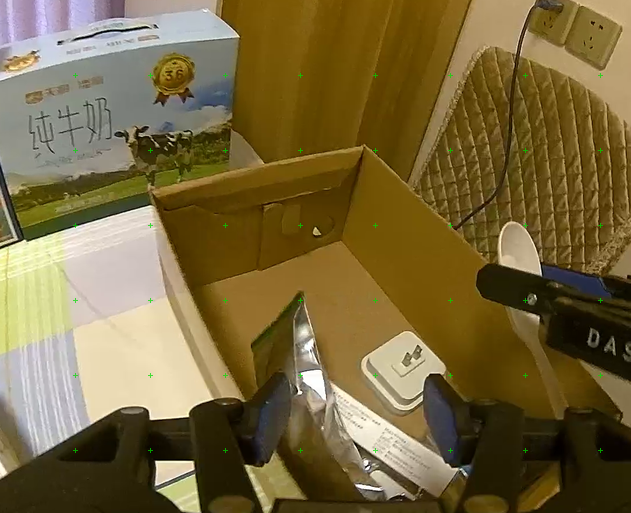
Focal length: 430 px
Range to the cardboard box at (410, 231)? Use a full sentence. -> As far as I can tell, the cardboard box at (410, 231) is 39.2 cm from the camera.
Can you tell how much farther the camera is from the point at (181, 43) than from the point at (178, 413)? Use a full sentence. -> Relative to the camera, the point at (181, 43) is deeper than the point at (178, 413) by 5.5 cm.
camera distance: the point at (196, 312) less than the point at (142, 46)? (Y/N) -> Y
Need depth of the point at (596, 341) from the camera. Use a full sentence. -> From the lens, the point at (596, 341) is about 12.9 cm away.
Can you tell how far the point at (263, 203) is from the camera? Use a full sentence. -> The point at (263, 203) has a depth from the camera of 39.1 cm.
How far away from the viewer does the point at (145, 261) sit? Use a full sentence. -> The estimated depth of the point at (145, 261) from the camera is 44.3 cm.
